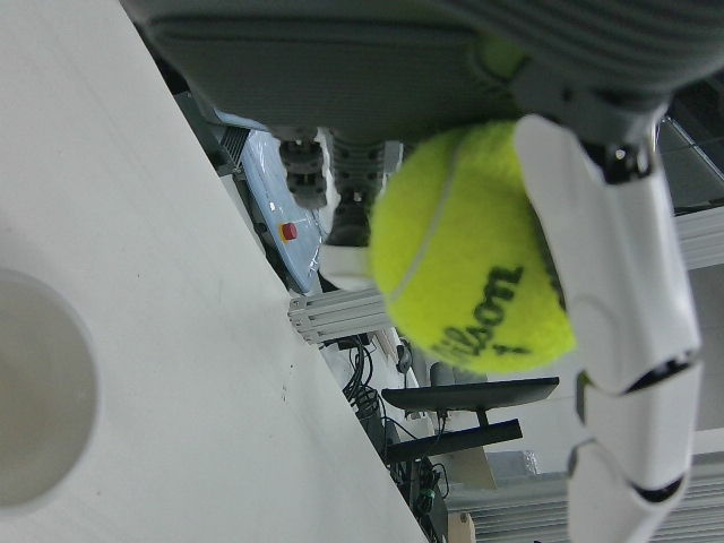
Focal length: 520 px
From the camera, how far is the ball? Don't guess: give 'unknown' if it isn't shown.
80 millimeters
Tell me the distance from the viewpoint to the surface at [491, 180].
77 millimeters
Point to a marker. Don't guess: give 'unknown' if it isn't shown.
unknown
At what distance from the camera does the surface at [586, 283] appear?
73 millimeters
